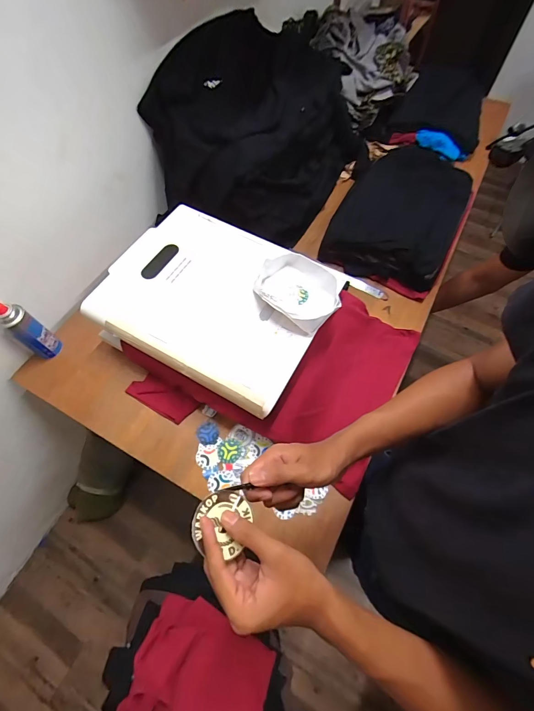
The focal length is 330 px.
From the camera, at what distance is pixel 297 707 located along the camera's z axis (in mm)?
1155

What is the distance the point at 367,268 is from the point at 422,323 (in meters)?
0.231

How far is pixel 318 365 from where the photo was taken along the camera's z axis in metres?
0.766

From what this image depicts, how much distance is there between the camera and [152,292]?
2.551 feet

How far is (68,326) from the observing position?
95.5 cm

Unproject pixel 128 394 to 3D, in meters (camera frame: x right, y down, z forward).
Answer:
(-0.350, 0.098, 0.840)

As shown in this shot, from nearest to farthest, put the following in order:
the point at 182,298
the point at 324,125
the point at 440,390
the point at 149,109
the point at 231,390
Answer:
the point at 440,390, the point at 231,390, the point at 182,298, the point at 149,109, the point at 324,125

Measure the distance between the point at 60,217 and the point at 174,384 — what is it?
59.6 cm

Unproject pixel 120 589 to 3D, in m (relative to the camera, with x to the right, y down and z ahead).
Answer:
(-0.582, 0.930, 1.319)

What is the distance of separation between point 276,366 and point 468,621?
494 mm

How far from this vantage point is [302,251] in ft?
3.666

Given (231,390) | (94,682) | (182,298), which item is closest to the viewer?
(231,390)

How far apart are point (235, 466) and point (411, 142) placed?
144.3cm

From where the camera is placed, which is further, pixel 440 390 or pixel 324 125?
pixel 324 125

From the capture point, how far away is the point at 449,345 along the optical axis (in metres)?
1.827

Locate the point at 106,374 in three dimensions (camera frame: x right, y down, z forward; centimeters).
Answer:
(-42.3, 4.9, 87.5)

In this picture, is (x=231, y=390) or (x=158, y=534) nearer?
(x=231, y=390)

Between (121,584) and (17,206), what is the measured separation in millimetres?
1383

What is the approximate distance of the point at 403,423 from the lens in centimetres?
43.3

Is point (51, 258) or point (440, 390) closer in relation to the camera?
point (440, 390)

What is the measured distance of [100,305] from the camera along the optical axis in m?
0.748

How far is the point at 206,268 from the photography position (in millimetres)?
811

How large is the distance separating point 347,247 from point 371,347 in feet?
1.044
